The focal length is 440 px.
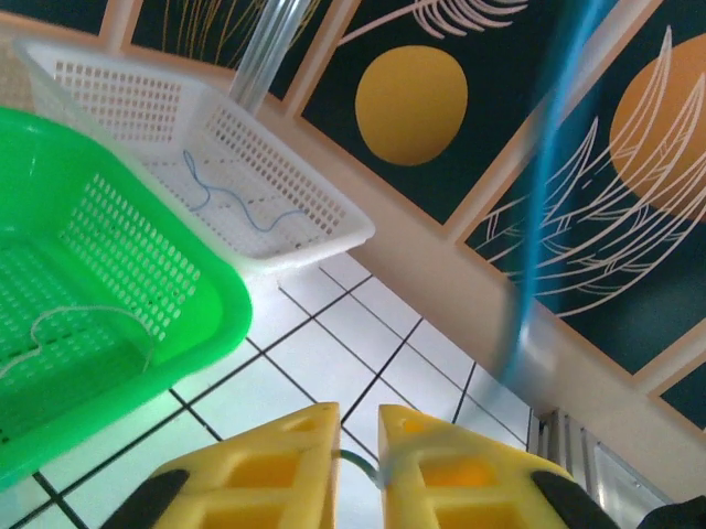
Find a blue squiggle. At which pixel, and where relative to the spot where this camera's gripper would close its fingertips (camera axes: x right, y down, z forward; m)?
[245, 212], offset (-0.145, -0.109, 0.500)

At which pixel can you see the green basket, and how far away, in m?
(134, 254), 0.348 m

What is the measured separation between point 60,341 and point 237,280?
0.13 metres

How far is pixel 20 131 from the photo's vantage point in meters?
0.33

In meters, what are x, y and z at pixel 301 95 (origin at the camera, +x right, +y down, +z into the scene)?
(-0.083, -0.291, 0.736)

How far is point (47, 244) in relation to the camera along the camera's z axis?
0.37 meters

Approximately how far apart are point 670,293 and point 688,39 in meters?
0.32

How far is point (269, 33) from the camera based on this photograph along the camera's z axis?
704mm

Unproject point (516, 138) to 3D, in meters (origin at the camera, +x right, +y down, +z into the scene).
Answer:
(0.235, -0.183, 0.616)

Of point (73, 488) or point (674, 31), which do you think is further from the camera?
point (674, 31)

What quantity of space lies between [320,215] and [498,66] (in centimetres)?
32.7

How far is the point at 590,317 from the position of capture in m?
0.63

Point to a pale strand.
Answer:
[77,308]

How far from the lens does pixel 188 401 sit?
13.29 inches

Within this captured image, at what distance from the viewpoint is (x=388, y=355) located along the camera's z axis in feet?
1.75

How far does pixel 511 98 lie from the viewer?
607mm

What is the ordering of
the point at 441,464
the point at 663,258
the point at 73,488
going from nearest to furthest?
the point at 441,464 → the point at 73,488 → the point at 663,258

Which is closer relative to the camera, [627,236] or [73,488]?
[73,488]

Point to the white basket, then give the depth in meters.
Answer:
[134,93], 0.530 meters

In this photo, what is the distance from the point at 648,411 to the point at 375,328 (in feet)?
1.39

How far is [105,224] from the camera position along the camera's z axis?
0.35 meters
